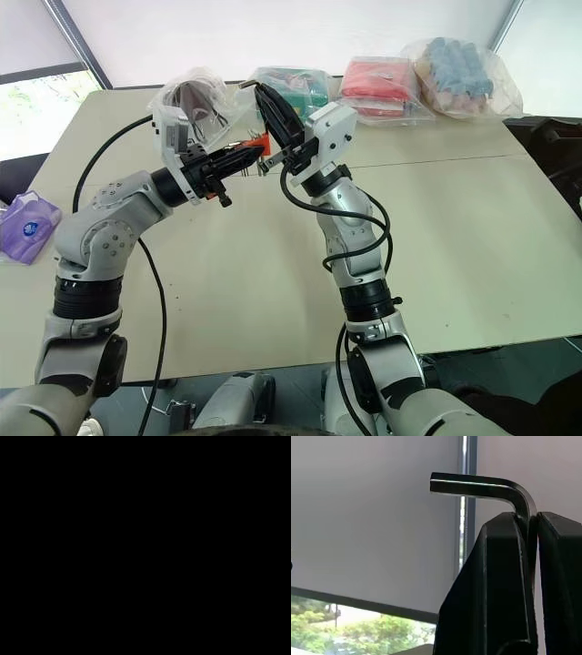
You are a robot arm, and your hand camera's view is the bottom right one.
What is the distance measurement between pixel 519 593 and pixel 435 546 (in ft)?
2.430

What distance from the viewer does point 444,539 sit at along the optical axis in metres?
0.795

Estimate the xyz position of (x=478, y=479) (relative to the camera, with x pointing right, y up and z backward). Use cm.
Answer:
(1.1, 1.8, -10.6)

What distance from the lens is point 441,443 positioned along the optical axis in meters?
0.779

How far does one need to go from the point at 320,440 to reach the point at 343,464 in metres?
0.094

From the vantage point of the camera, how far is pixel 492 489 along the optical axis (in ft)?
0.340

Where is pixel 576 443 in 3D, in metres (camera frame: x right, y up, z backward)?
(0.223, 0.161, -0.615)

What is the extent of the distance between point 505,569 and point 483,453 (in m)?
0.685

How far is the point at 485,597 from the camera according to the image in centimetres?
6.5

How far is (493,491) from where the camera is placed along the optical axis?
0.103 metres

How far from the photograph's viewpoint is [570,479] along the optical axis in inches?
24.76

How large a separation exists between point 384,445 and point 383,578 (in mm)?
283

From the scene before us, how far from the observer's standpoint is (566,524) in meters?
0.084

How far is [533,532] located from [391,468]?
781mm

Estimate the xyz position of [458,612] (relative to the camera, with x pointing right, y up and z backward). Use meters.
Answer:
(0.004, -0.011, -0.068)

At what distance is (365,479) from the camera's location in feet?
2.910

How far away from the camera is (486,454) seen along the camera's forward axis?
2.376ft
